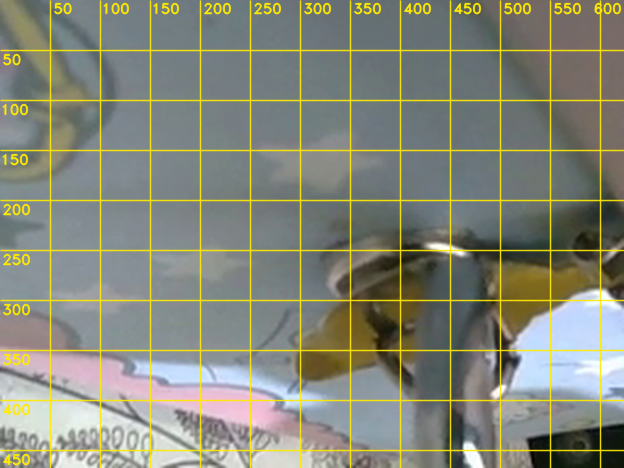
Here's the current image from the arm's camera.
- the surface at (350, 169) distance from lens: 2.7 inches
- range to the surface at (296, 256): 3.3 inches
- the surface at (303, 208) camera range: 2.9 inches
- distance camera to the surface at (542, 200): 2.7 inches
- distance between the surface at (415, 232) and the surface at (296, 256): 0.5 inches
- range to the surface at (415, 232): 3.0 inches
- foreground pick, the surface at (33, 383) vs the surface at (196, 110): the surface at (196, 110)
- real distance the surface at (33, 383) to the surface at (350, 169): 2.8 inches
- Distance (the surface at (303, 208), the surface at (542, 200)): 0.7 inches
